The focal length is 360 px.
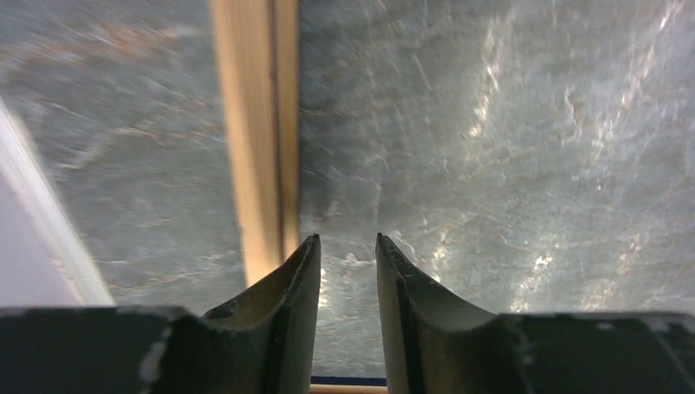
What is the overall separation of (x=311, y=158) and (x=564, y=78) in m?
0.094

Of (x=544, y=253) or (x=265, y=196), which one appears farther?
(x=544, y=253)

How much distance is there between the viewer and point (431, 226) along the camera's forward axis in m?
0.161

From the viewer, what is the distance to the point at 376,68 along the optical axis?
0.388 ft

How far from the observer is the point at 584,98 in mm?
126

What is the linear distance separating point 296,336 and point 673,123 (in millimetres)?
155

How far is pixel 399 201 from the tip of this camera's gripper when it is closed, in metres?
0.028

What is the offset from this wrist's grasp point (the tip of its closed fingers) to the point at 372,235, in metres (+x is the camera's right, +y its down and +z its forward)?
(0.011, -0.001, 0.014)

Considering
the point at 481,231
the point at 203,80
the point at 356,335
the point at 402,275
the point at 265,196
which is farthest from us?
the point at 356,335

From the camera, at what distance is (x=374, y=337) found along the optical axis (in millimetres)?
214

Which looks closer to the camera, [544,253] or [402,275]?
[402,275]

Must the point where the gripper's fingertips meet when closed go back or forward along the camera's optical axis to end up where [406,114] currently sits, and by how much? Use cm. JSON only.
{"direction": "back", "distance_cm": 2.1}

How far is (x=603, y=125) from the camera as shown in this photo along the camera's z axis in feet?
0.432

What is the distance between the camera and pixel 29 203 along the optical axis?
0.150 meters

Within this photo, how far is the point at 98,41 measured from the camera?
11.2cm

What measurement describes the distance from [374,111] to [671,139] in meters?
0.116

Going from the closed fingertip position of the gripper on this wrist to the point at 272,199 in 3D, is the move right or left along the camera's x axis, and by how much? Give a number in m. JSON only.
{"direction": "left", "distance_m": 0.031}

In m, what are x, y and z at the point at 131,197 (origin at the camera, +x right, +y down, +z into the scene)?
(-0.094, 0.000, 0.149)

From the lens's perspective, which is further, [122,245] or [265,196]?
[122,245]

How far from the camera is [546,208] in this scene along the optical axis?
156mm

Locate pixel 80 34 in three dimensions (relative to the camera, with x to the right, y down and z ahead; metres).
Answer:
(-0.086, -0.052, 0.111)

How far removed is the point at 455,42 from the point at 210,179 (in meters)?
0.105

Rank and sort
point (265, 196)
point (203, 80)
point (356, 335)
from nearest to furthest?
point (203, 80)
point (265, 196)
point (356, 335)

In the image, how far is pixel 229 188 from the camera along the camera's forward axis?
14.7cm

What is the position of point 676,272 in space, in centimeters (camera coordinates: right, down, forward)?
(16.8, 3.9, 18.3)

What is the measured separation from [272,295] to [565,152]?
12.3 centimetres

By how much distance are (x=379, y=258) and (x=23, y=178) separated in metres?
0.147
